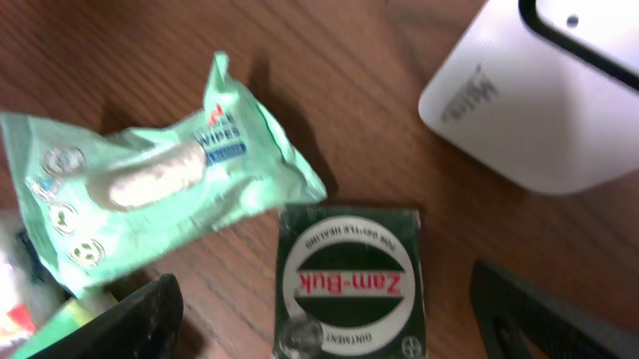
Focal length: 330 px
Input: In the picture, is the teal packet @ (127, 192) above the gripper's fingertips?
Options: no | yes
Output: yes
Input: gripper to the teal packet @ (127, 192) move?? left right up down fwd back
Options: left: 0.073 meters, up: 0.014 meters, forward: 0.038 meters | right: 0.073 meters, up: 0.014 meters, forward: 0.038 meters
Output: left: 0.073 meters, up: 0.014 meters, forward: 0.038 meters
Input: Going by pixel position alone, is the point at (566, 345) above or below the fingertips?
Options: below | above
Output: below
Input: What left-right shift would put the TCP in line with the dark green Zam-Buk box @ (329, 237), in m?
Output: right: 0.006 meters
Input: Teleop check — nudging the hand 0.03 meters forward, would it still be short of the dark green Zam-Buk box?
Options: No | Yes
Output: Yes
